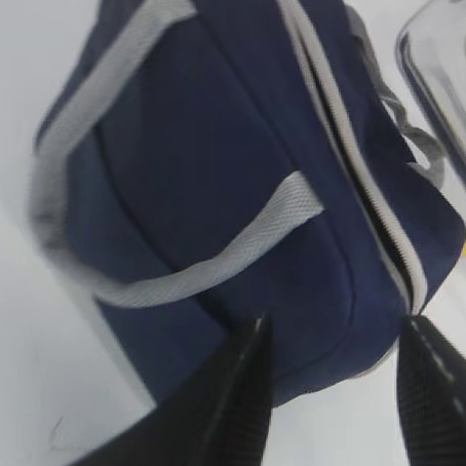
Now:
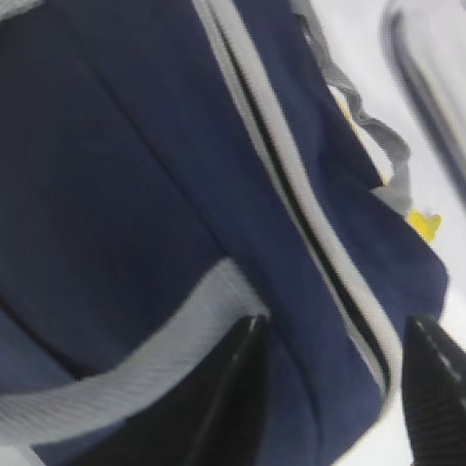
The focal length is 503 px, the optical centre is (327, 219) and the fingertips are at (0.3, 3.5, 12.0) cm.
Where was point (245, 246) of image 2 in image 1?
[310, 168]
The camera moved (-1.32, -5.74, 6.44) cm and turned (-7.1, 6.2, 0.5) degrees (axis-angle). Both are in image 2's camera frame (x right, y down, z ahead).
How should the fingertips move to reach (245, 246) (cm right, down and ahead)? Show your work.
In image 1: (310, 168)
Lens distortion: small
With the camera's turn undone = (310, 168) rotated by (7.1, -6.2, -0.5) degrees = (253, 103)
Disparity in y = 103 - 246 = -143 px
Pixels from centre = 103 - 219 = -116 px
Depth = (focal length * move down - pixels from centre * move ahead) / disparity = (503 * (-5.74) - (-116) * 6.44) / (-143) = (-2887.22 - (-747.04)) / (-143) = -2140.18 / (-143) = 15.0 cm
Right of the camera = (x - centre x) * depth / focal length = (245 - 327) * 15.0 / 503 = -2.4 cm
Down from the camera = (y - centre y) * depth / focal length = (246 - 219) * 15.0 / 503 = 0.8 cm
From the fingertips = (right, down, depth) - fingertips = (-2.4, 0.8, 15.0) - (0.3, 3.5, 12.0) = (-2.7, -2.7, 3.0) cm
Between the fingers? no
